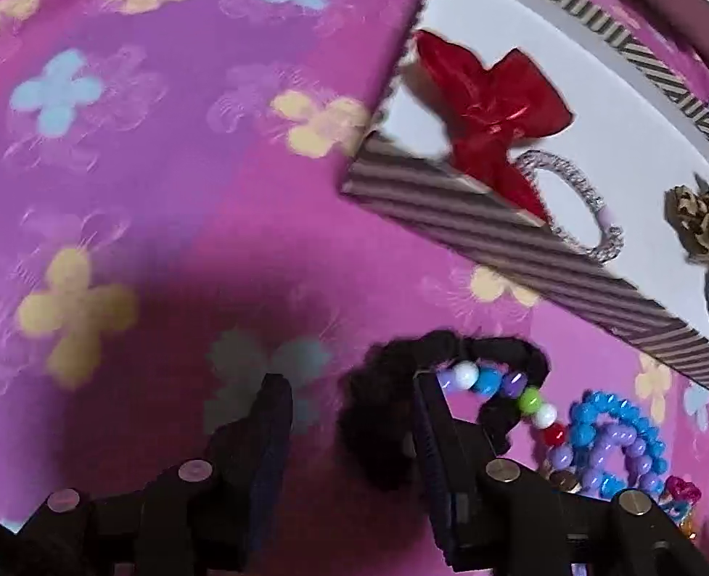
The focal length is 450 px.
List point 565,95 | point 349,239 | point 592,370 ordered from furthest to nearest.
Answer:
point 565,95 → point 592,370 → point 349,239

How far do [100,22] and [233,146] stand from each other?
9.2 cm

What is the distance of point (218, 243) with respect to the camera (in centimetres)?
13.8

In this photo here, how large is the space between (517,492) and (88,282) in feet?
0.416

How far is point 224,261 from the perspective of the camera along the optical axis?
0.450 feet

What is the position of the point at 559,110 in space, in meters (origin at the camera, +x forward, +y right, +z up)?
(0.187, 0.099, 0.085)

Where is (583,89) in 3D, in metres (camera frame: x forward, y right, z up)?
(0.244, 0.151, 0.129)

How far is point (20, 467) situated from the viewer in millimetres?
96

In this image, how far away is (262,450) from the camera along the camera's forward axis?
8.4 centimetres

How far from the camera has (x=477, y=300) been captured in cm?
16.6

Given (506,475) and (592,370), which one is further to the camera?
(592,370)

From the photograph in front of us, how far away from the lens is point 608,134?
236 millimetres

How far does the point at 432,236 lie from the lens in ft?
0.533

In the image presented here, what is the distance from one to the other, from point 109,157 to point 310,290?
0.276 feet

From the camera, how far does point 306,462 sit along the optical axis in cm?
12.7

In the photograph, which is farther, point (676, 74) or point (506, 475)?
point (676, 74)

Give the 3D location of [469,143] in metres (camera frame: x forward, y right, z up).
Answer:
(0.148, 0.040, 0.051)

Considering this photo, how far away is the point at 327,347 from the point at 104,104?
0.398 feet

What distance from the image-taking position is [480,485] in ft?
0.251

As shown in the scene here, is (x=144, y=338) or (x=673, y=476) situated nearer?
(x=144, y=338)

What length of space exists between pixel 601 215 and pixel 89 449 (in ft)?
0.778

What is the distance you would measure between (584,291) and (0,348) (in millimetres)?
206

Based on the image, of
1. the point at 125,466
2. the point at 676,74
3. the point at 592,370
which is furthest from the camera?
the point at 676,74
